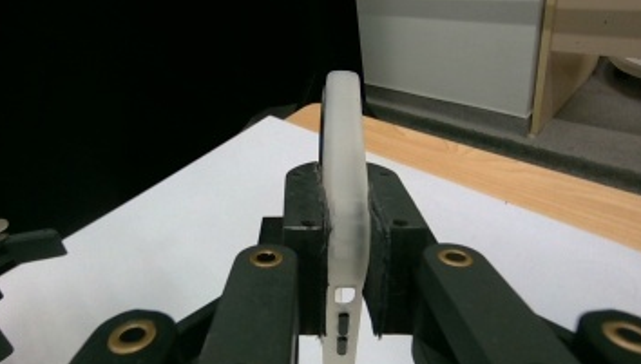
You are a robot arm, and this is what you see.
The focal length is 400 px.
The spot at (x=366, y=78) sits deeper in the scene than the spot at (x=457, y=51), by 43 cm.
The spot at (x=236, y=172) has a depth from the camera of 55 cm.
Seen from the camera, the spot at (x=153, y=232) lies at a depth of 48 cm.
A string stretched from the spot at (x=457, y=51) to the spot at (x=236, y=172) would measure 121 cm.
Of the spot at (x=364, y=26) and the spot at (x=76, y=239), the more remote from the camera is the spot at (x=364, y=26).
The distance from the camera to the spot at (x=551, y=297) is 32 cm.
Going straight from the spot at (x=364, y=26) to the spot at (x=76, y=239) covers 151 cm.
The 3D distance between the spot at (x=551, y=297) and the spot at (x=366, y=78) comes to 169 cm.
